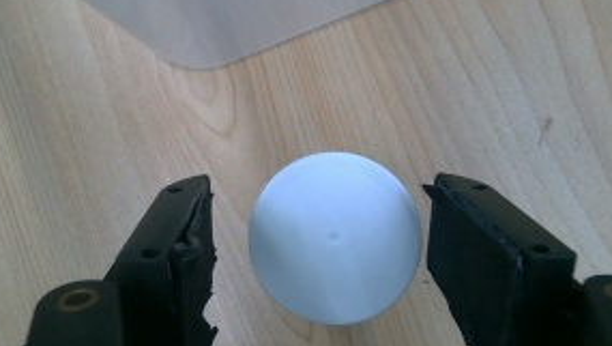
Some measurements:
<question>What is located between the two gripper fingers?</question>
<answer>A round, pale object</answer>
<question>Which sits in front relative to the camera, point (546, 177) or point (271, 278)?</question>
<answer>point (271, 278)</answer>
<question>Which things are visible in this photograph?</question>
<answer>A round white object, two black gripper fingers, a flat grey item at the top edge and a wood-grained surface are visible.</answer>
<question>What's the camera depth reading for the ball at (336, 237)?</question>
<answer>about 10.9 centimetres</answer>
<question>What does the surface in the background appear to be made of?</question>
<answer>Wood or a wood-like laminate</answer>
